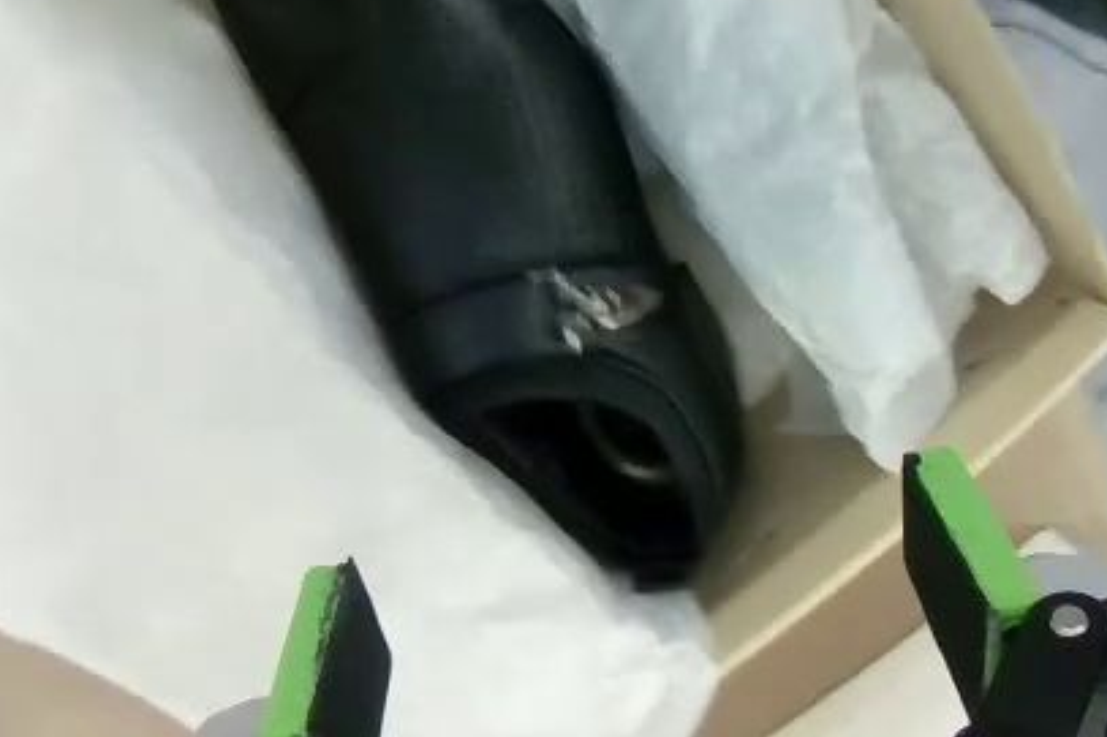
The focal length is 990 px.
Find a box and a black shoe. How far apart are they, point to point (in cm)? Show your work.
Box: pixel (803, 588), depth ~ 31.6 cm
Black shoe: pixel (447, 112), depth ~ 28.8 cm
Difference in the image plane ~ 19.7 cm
Depth difference = 31.6 - 28.8 = 2.8 cm
Straight-line distance = sqrt(difference in the image plane**2 + depth difference**2) = sqrt(19.7**2 + 2.8**2) = 19.9 cm
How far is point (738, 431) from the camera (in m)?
0.339
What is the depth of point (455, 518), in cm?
29.9
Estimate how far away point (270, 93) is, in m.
0.303
